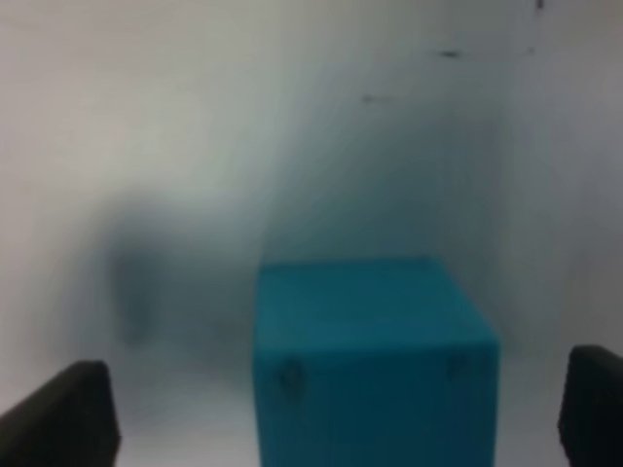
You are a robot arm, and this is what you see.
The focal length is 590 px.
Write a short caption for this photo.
A blue block sits on a pale surface between two dark gripper fingers.

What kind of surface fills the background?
A pale, greyish surface with a few dark marks.

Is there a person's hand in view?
No, there isn't.

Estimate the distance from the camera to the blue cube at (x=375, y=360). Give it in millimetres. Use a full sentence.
The camera is separated from the blue cube at (x=375, y=360) by 99 mm.

